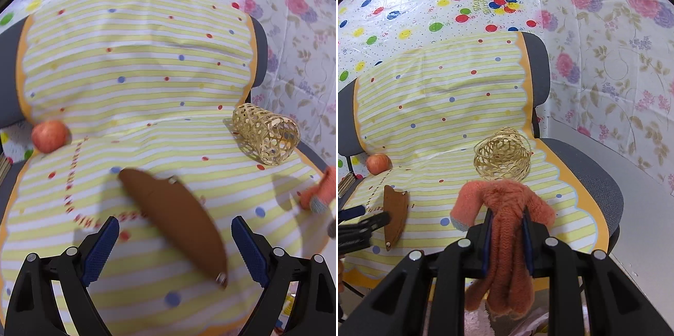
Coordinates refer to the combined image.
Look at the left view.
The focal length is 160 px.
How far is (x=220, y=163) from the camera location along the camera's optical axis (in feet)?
0.744

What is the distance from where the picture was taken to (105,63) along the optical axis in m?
0.233

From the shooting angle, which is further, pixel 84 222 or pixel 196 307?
pixel 84 222

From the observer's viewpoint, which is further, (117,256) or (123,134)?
(123,134)

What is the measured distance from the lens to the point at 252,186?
0.640ft

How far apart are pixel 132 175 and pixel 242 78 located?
39.3cm

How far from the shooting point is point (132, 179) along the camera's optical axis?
15.5 cm

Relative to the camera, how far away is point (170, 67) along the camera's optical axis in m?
0.288

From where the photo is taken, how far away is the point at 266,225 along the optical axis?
0.148 metres

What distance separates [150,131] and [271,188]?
0.233 metres

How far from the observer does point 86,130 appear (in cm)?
30.8

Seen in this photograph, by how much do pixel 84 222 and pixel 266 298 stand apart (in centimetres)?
16.3

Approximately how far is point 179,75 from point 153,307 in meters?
0.384

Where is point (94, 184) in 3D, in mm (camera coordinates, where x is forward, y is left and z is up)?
(181, 91, -20)

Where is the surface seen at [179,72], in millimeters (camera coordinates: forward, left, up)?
(303, -22, 208)

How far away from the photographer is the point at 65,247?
0.120m

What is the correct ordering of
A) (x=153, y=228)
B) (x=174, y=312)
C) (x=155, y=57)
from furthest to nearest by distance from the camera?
(x=155, y=57) → (x=153, y=228) → (x=174, y=312)
